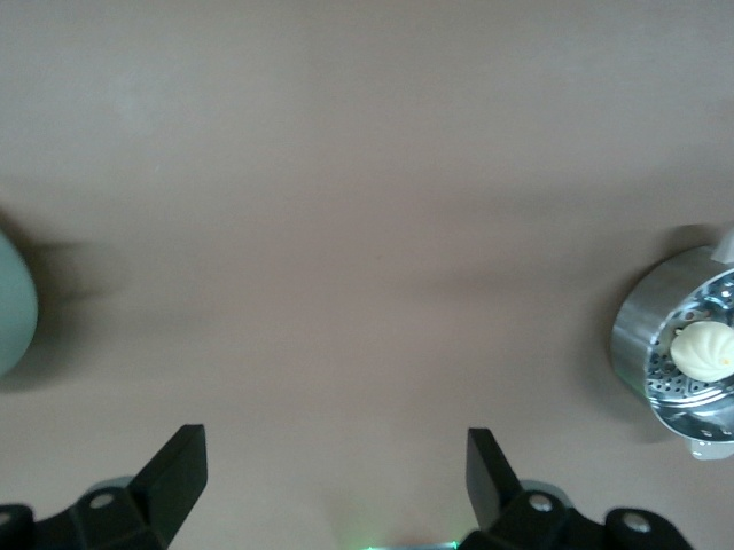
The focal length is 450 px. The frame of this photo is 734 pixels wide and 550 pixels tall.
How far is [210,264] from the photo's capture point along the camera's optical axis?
53.9 centimetres

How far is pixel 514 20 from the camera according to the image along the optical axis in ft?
1.54

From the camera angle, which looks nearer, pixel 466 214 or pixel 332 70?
pixel 332 70

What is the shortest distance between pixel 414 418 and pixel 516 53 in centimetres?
47.3

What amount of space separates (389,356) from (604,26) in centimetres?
45.4

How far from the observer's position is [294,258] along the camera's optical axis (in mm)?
540

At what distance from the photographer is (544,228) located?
540 mm

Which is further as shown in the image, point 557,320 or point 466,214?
point 557,320

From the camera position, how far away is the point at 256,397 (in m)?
0.60

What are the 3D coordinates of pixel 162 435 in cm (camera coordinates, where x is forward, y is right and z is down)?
(61.3, -28.9, 22.2)

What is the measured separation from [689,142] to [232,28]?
0.53 meters

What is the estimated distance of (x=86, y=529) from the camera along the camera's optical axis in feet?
0.31

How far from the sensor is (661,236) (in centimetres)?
54.9

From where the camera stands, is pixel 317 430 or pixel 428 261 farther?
pixel 317 430

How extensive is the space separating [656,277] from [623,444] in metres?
0.27

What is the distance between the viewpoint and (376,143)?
50.2 cm

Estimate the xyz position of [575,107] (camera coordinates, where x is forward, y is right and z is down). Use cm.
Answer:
(49.8, 23.2, -19.2)

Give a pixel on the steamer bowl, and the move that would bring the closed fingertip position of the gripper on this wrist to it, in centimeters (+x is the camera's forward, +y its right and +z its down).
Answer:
(676, 361), offset (42.7, 42.3, 5.4)
